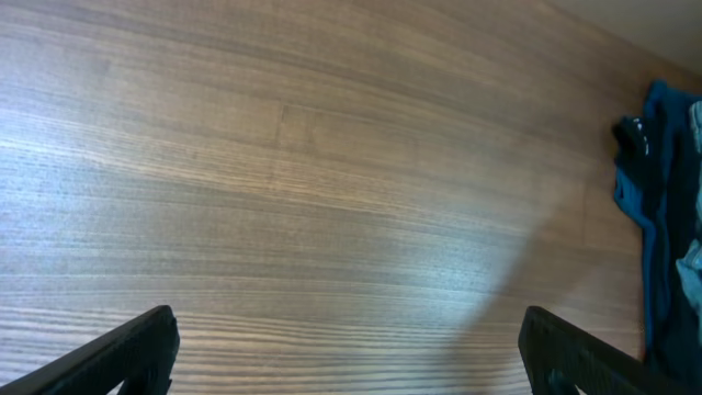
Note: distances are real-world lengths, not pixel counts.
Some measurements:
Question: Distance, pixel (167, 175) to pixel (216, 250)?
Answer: approximately 8.4 centimeters

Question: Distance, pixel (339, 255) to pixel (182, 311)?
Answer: approximately 16.0 centimeters

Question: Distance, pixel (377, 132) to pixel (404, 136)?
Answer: approximately 3.6 centimeters

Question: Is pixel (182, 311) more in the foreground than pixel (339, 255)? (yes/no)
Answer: yes

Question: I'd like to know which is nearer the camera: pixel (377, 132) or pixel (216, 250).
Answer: pixel (216, 250)

